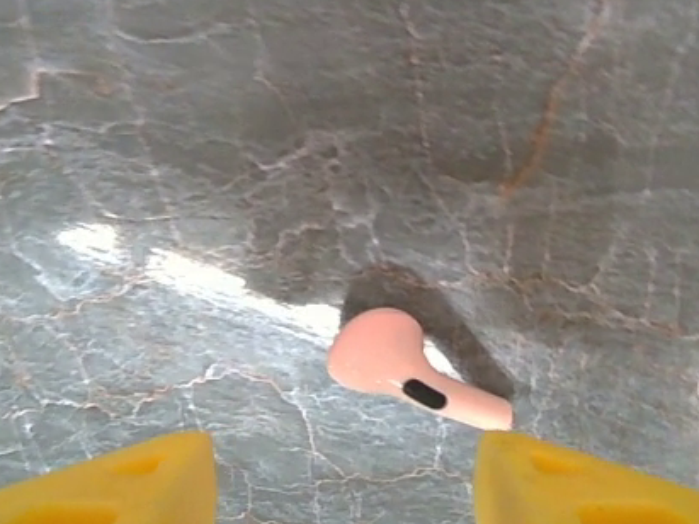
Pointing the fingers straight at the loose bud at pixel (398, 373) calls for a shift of 0.8 cm to the right and 0.4 cm up.
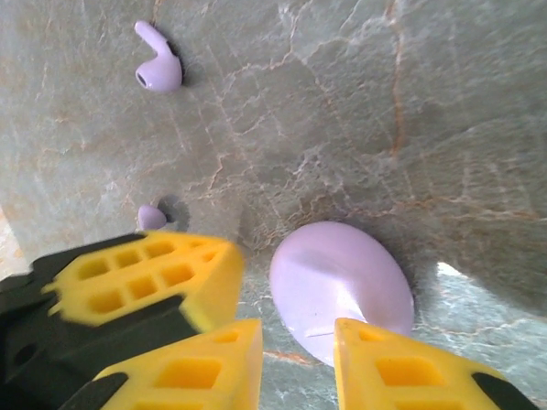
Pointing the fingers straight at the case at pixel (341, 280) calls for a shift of 1.2 cm to the right and 0.9 cm up.
